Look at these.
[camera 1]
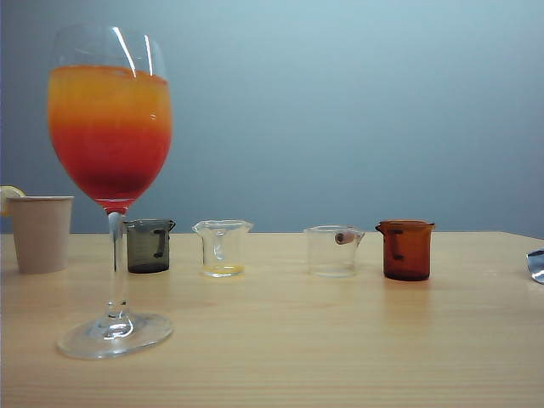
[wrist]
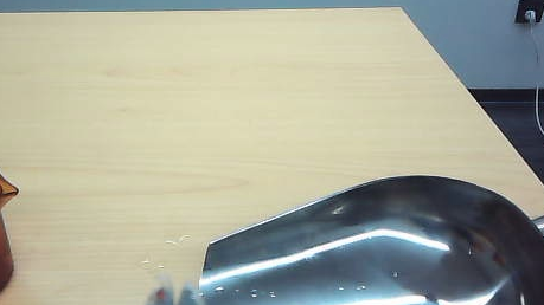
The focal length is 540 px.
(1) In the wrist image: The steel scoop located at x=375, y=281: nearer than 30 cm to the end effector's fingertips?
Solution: yes
